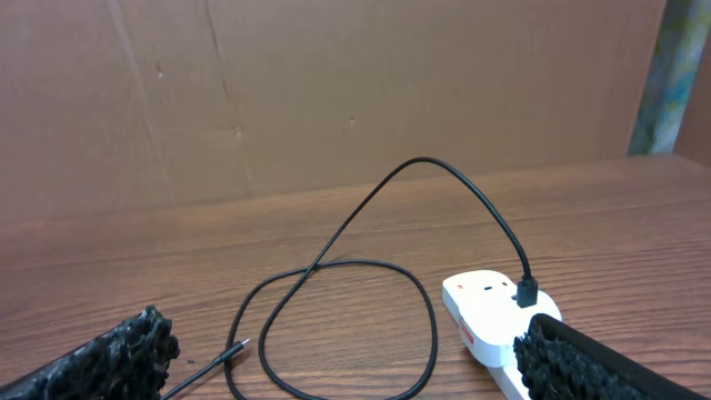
Operator: Do I correct left or right to get aligned with the white adapter? Return JSON.
Robot: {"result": "right"}
Operator: Along the gripper's pointing direction, would the white adapter lie beyond a 6 cm advance? Return JSON.
Robot: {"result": true}
